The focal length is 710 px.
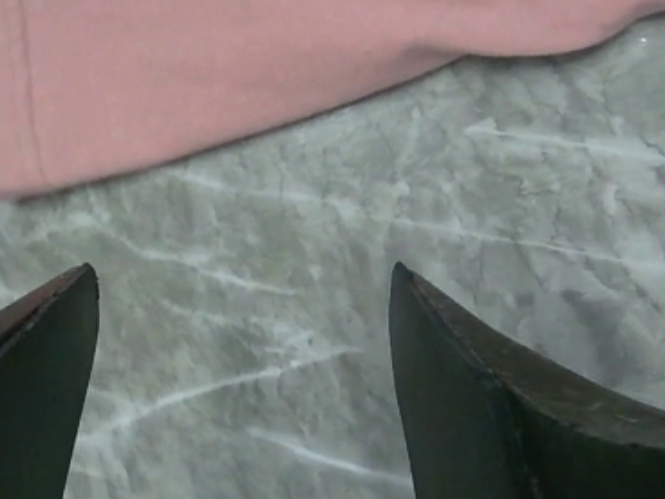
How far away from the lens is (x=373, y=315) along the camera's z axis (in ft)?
0.71

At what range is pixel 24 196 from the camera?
0.795 ft

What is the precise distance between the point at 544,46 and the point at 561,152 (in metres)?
0.03

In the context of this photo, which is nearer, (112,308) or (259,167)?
(259,167)

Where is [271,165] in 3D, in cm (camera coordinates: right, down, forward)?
(-1.9, -2.6, 21.8)

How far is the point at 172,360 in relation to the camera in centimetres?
24.1

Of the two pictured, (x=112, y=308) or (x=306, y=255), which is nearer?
(x=306, y=255)

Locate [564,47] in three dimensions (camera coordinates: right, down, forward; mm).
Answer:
(59, -51, 183)

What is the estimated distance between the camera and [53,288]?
0.411ft

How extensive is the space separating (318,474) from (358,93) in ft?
0.39

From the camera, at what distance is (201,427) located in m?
0.24

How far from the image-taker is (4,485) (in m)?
0.10

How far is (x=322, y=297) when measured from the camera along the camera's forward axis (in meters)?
0.22

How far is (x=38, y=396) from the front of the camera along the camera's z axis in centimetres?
10.8

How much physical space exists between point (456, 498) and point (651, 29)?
0.443ft

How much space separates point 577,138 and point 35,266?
0.19 metres

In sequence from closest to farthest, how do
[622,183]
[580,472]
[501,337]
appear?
[580,472]
[501,337]
[622,183]

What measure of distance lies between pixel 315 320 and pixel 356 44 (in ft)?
0.28

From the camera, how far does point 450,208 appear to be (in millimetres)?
205

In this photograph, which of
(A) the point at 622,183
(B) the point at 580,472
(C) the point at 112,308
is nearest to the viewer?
(B) the point at 580,472

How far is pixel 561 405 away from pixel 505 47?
0.13m

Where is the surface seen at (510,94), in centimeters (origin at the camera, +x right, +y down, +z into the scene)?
(4.8, -4.2, 19.5)

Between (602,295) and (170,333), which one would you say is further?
(170,333)
